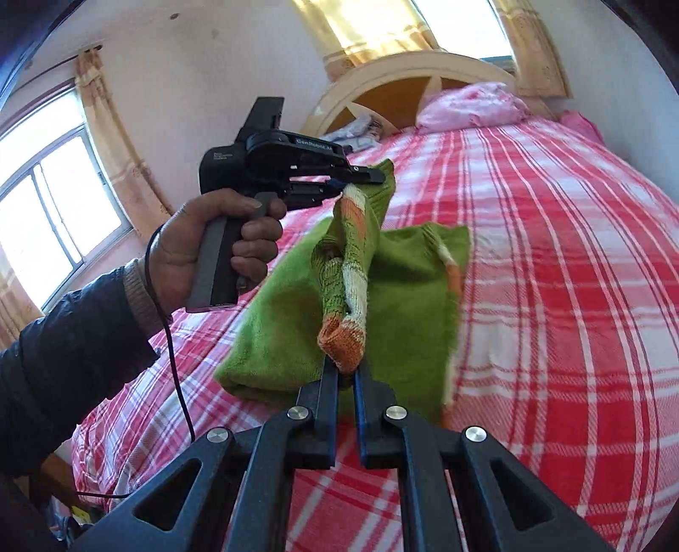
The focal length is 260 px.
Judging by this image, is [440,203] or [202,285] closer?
[202,285]

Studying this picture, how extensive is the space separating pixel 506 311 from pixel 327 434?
0.645ft

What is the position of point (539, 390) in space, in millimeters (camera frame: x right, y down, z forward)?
(133, 66, 130)

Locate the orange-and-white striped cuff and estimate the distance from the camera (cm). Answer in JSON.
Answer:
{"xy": [343, 339], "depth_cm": 10.5}

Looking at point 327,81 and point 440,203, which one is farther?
point 327,81

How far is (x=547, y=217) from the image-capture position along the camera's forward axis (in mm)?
262

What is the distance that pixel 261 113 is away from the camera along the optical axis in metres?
0.20

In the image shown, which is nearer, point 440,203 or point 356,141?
point 440,203

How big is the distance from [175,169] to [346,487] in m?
2.11

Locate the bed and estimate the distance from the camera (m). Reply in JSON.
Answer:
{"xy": [551, 255], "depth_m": 0.217}

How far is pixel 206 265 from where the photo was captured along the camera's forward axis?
176 millimetres

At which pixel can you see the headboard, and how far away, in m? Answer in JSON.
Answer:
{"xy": [402, 73], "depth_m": 1.152}

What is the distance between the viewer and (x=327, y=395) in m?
0.09

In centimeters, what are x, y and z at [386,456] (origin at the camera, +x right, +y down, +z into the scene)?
(1.3, 4.7, 6.4)

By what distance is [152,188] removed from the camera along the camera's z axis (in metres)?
1.28

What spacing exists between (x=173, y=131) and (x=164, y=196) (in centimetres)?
59.4

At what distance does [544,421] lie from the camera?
0.11 metres

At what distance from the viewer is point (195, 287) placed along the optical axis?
0.573 feet

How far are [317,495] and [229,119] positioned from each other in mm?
2642

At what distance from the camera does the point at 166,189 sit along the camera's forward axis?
1.45 meters
